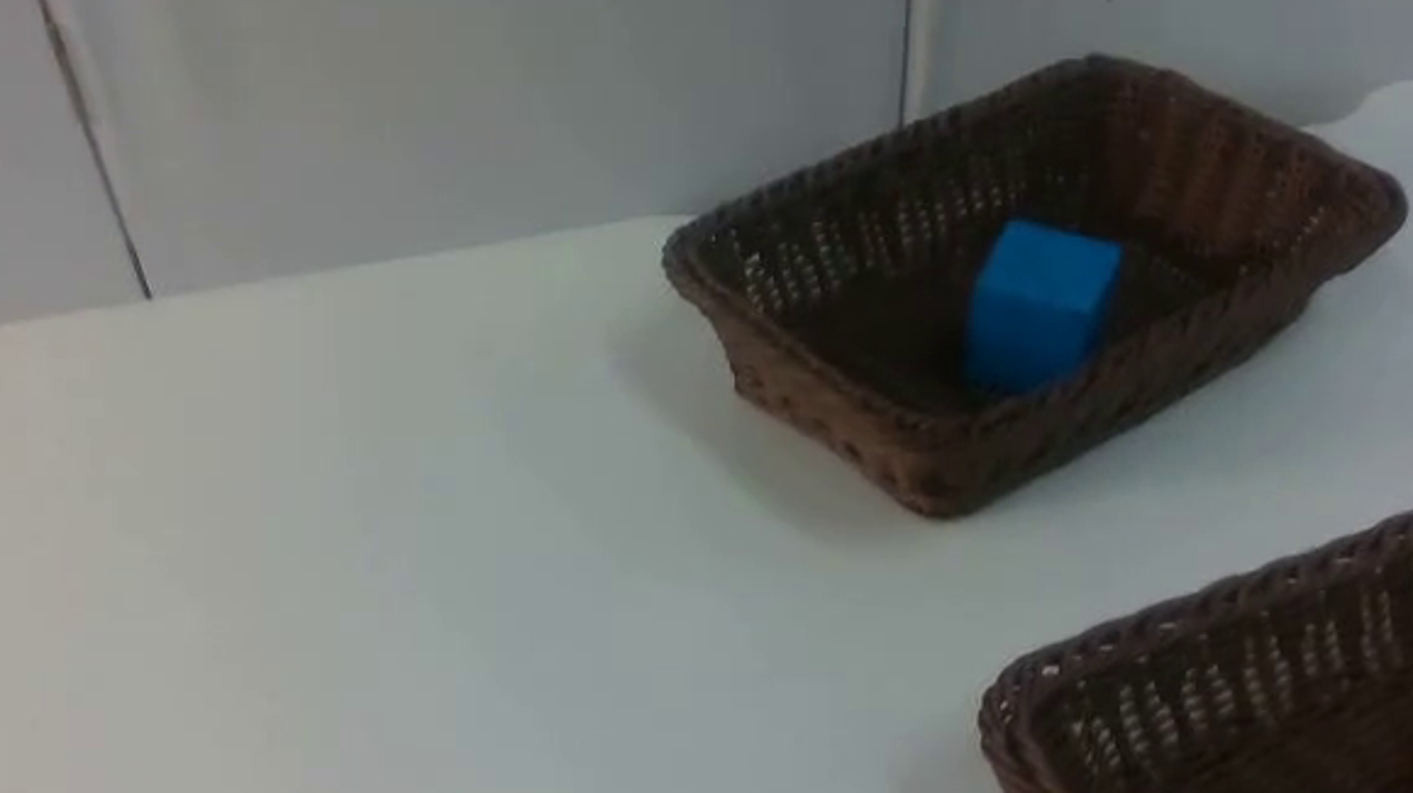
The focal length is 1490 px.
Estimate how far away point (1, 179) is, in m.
0.687
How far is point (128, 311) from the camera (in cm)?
74.6
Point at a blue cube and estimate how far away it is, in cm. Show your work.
Position in the image: (1045, 306)
Edge pixels: (969, 297), (1100, 329)
Size in the image = sqrt((1100 - 969)^2 + (329 - 297)^2) = 135 px
Actual size ≈ 5.4 cm
Distance = focal length * actual size / size in the image = 1490 * 5.4 / 135 = 59.6 cm
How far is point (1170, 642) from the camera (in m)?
0.483
